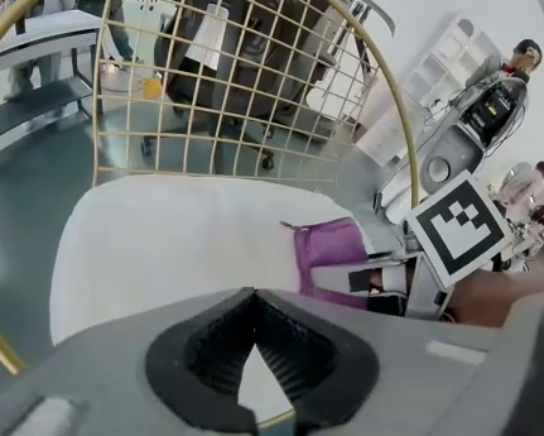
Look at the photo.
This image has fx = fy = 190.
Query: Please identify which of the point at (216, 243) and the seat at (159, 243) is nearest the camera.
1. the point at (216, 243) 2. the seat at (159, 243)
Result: 2. the seat at (159, 243)
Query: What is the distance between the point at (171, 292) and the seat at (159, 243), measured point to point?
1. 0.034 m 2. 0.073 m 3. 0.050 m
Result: 3. 0.050 m
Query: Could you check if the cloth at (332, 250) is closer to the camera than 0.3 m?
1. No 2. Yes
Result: 2. Yes
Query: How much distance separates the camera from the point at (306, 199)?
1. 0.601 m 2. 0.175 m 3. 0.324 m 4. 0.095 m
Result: 3. 0.324 m
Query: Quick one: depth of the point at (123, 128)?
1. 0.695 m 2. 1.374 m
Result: 1. 0.695 m
